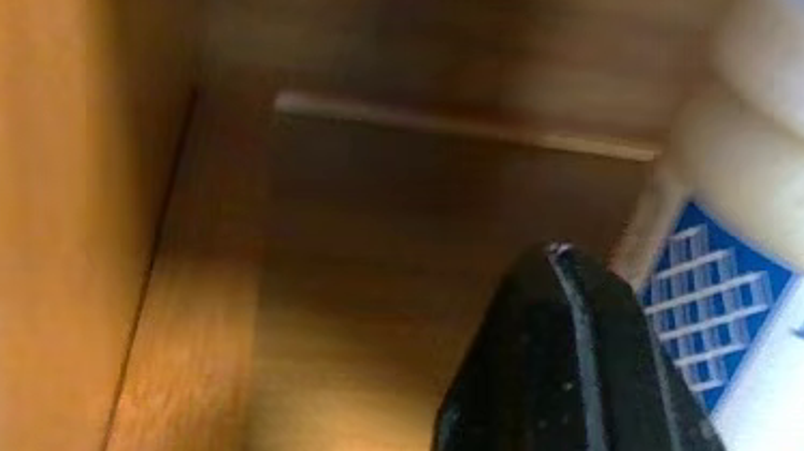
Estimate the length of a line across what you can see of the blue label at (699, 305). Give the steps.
Actual span ≈ 2.1 cm
Endpoints: (650, 276), (753, 337)
Span in the image = √((753 - 650)² + (337 - 276)²) = 120 px
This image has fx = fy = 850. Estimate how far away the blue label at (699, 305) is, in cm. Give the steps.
Depth = focal length × actual span / span in the image = 850 × 2.1 / 120 = 14.9 cm
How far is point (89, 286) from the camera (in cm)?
10.9
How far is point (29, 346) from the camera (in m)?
0.08
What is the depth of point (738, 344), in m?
0.14
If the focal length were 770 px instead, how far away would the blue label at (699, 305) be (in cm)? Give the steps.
Depth = focal length × actual span / span in the image = 770 × 2.1 / 120 = 13.5 cm
